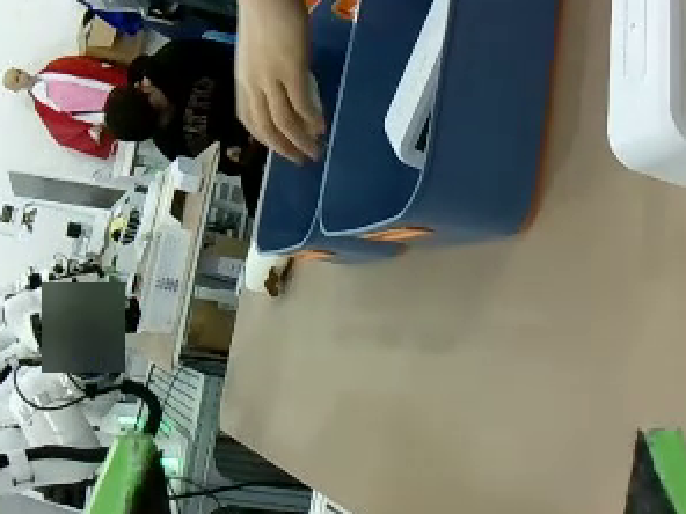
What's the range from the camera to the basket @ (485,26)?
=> About 55.6 cm.
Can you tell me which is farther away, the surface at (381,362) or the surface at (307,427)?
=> The surface at (307,427).
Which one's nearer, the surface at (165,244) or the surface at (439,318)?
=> The surface at (439,318).
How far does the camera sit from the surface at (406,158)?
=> About 64.1 cm.
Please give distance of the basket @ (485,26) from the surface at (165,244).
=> About 174.2 cm.
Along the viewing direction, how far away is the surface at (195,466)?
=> About 224.4 cm.
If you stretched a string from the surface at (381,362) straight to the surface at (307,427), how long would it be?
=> About 19.5 cm.
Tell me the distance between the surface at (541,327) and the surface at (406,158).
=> About 17.7 cm.
